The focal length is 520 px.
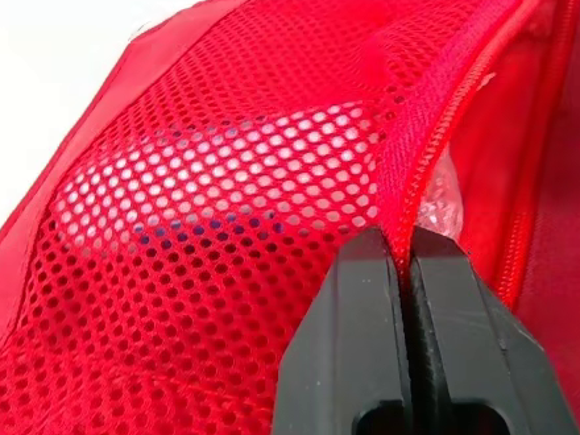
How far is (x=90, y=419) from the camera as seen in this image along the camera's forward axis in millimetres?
106

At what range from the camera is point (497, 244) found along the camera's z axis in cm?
12.9

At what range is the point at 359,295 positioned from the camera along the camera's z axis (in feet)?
0.226

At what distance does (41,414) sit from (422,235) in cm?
8.3

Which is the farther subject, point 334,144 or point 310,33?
point 310,33

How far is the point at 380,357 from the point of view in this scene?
61 millimetres

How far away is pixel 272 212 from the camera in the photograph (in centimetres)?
11.5

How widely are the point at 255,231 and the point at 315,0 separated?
9.2 cm

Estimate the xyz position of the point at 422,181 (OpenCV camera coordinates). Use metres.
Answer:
(0.024, -0.006, 0.093)

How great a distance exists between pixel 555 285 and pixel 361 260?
72 millimetres

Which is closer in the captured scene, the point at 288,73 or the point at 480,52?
the point at 480,52

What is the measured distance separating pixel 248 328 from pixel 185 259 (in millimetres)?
21

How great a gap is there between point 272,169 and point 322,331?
6.1cm

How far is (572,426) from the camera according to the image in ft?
0.177

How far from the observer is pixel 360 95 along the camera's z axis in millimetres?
127

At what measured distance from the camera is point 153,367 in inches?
4.32

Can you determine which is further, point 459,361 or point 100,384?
point 100,384

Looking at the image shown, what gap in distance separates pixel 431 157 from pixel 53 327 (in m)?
0.089

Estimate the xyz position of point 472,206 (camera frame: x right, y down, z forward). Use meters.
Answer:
(0.047, -0.003, 0.131)

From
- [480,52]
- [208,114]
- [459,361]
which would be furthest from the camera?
[208,114]

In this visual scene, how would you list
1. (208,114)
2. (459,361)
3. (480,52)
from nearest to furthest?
(459,361), (480,52), (208,114)

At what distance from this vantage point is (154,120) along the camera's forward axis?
5.68 inches

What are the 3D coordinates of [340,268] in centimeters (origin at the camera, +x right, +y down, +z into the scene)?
(0.7, 0.7, 7.5)
